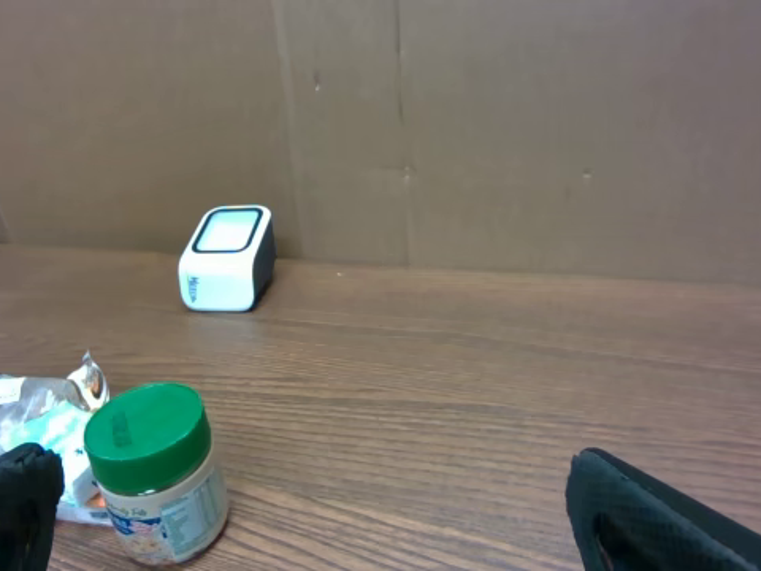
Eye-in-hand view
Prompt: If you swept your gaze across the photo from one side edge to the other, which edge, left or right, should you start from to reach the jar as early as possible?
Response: Left.

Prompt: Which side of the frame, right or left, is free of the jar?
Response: Right.

